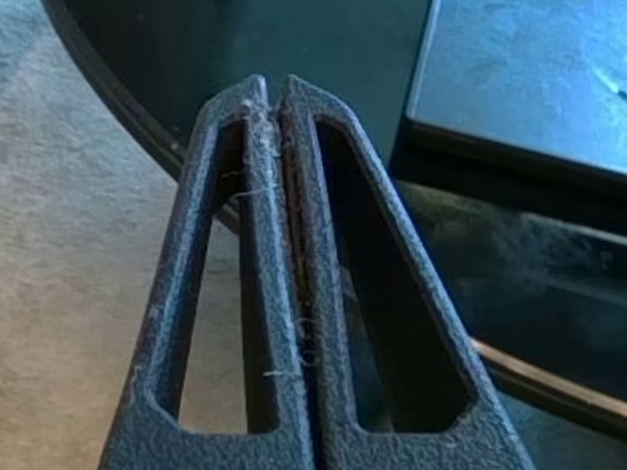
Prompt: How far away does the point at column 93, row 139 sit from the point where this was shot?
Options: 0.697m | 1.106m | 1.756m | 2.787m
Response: 1.106m

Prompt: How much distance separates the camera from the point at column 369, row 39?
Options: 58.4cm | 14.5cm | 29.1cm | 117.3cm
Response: 58.4cm

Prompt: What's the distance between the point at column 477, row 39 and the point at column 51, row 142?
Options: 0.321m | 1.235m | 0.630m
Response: 0.630m

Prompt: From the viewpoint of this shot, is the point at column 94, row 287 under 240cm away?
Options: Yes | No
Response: Yes

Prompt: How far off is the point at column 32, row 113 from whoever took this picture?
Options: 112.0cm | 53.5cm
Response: 112.0cm

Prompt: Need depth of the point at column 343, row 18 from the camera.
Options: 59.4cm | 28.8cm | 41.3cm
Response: 59.4cm

